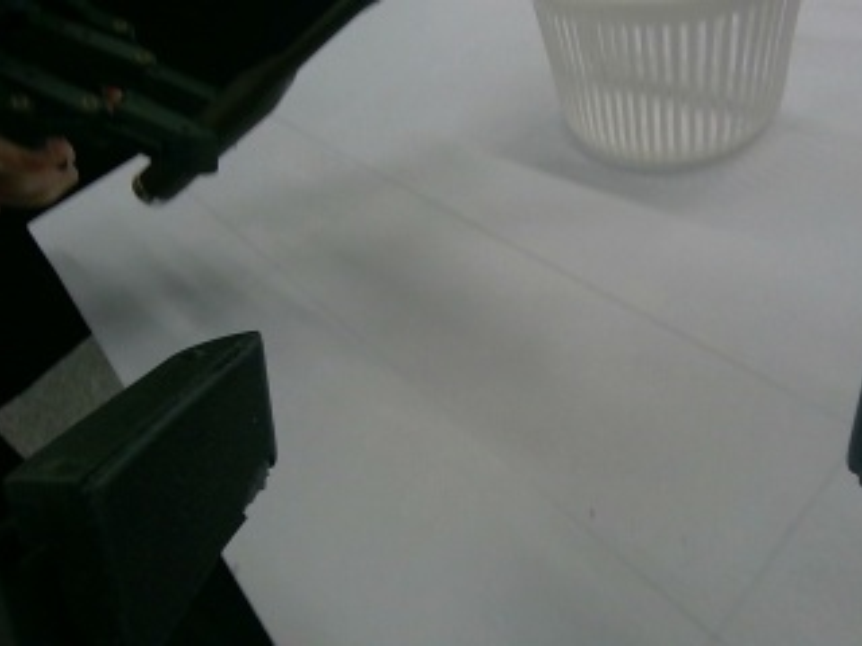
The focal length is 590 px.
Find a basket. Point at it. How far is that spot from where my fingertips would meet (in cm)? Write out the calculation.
Where the fingertips would meet: pixel (551, 367), depth: about 11.2 cm
Basket: pixel (669, 74), depth: about 27.6 cm
Ahead = object depth - fingertip depth = 27.6 - 11.2 = 16.4 cm
Right of the fingertips: about 6.9 cm
Down from the fingertips: about -12.7 cm
Total distance = sqrt(ahead^2 + right^2 + down^2) = sqrt(16.4^2 + 6.9^2 + (-12.7)^2) = 21.9 cm
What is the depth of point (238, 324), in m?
0.339
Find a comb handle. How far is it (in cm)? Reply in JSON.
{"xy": [251, 92], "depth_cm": 24.5}
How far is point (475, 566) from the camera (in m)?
0.218
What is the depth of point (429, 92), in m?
0.447
